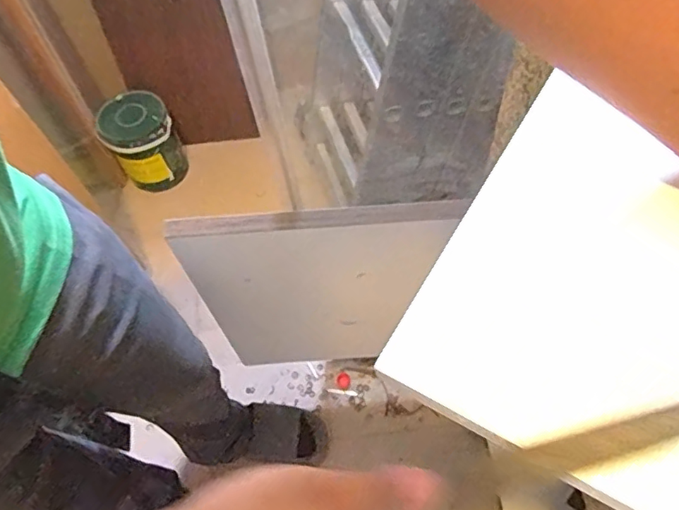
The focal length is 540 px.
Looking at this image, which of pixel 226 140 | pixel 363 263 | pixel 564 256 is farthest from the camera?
pixel 226 140

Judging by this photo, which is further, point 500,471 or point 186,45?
point 186,45

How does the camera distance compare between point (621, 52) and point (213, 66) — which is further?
point (213, 66)

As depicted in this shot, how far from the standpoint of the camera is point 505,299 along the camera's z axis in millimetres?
371

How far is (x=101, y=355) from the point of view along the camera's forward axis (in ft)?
1.799

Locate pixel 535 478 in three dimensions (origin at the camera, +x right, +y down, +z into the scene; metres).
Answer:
(0.345, 0.394, 0.914)

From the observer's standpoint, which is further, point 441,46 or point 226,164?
point 226,164

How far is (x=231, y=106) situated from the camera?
1483mm

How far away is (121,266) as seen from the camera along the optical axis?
0.570 metres

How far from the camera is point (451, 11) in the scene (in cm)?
89.1

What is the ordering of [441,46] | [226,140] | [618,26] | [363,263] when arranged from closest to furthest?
[618,26] → [363,263] → [441,46] → [226,140]

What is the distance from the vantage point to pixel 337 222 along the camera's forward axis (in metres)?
0.682

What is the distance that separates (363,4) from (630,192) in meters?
0.987

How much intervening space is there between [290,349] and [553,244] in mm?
720

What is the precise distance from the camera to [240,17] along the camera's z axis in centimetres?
48.6

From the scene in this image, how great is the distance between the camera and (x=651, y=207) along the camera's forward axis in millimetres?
311

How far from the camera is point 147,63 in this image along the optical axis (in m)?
1.440

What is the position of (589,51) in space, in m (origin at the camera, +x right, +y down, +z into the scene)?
(0.118, -0.096, 0.251)

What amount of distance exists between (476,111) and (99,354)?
769mm

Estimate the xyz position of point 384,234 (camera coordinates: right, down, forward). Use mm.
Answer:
(58, -27, 695)

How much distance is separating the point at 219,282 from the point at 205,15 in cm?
84.1

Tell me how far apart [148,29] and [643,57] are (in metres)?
1.376

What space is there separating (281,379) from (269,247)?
0.579 metres
